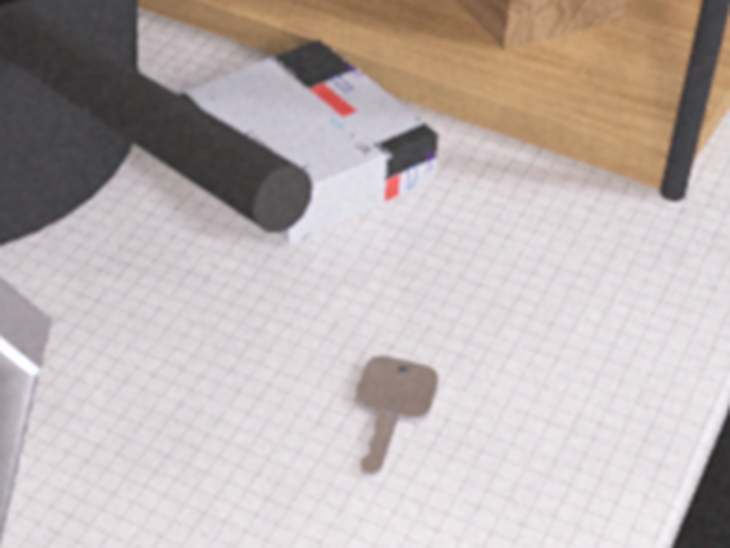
Question: How much distance lies between the key seen at (393, 403) and the box seen at (326, 129), point to point, in inches? Round it.
Answer: 5 inches.

Question: From point (313, 226), how far is point (172, 106), in inches? Round it.
Answer: 7 inches.

Question: If you stretched a string from point (88, 72) straight to point (633, 416), how long would it be, in inches? Round it.
Answer: 9 inches.

